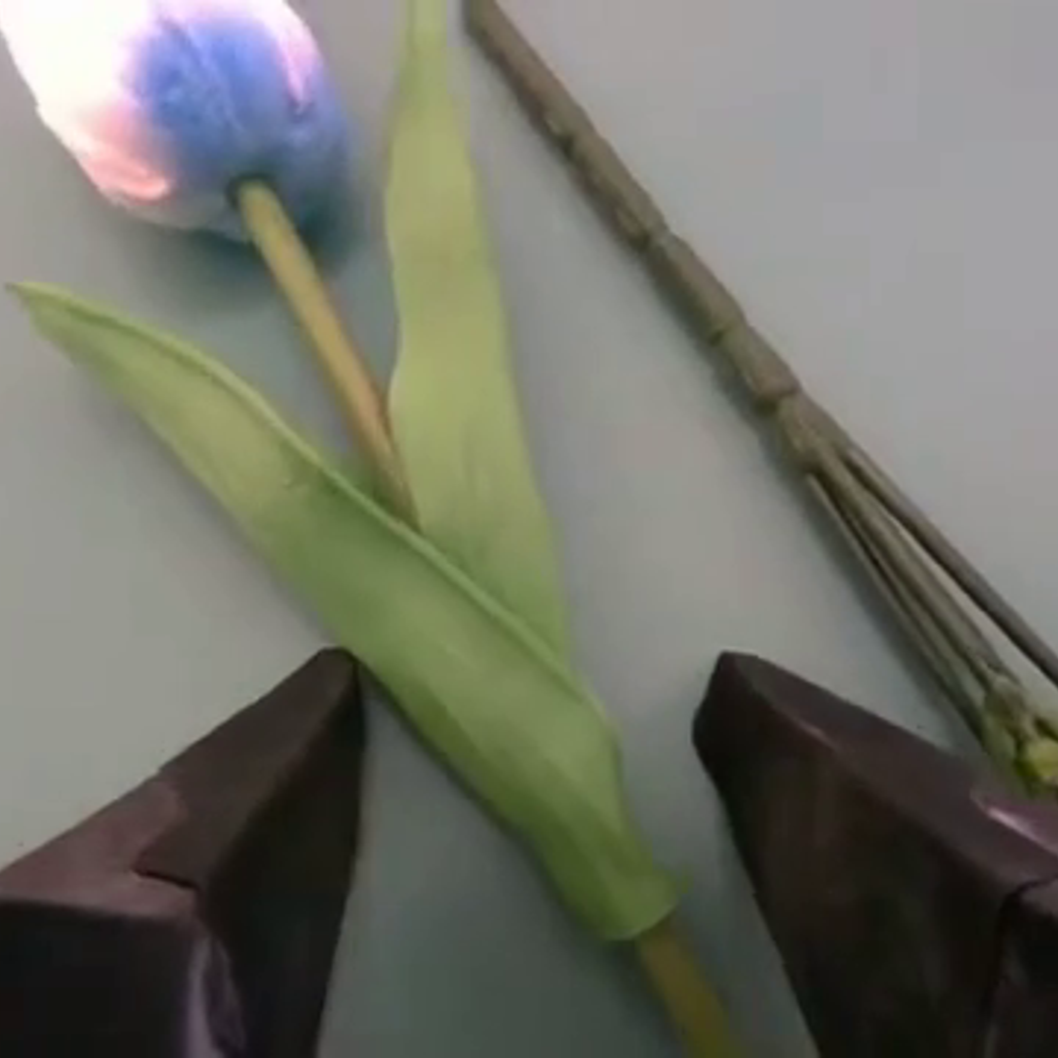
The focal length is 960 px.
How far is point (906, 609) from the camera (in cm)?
10.6
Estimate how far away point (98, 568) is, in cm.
10.9
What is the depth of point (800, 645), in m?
0.107
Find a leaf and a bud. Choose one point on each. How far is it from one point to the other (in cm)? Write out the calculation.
Leaf: pixel (389, 592), depth ≈ 10.3 cm
Bud: pixel (171, 98), depth ≈ 10.3 cm
Difference across the image ≈ 5.9 cm
Depth difference = 10.3 − 10.3 = 0.0 cm
Straight-line distance = √(difference across the image² + depth difference²) = √(5.9² + 0.0²) = 5.9 cm
